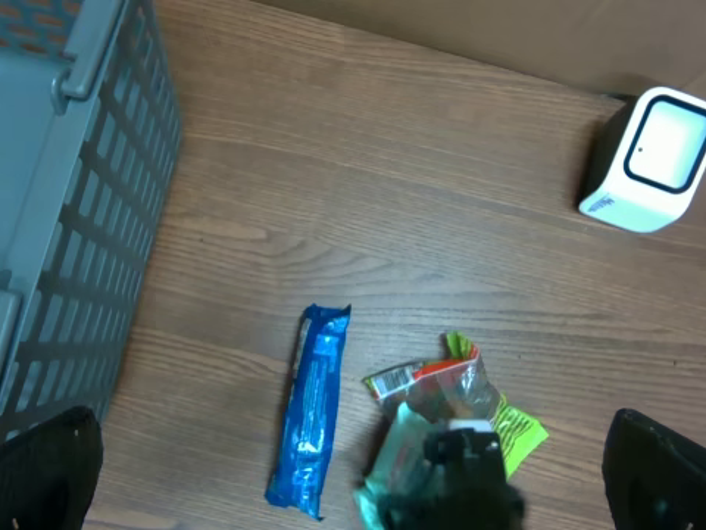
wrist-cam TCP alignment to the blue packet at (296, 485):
43 mm to the left, 285 mm down
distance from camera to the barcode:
456 mm
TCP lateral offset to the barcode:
47 mm to the right
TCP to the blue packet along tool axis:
221 mm
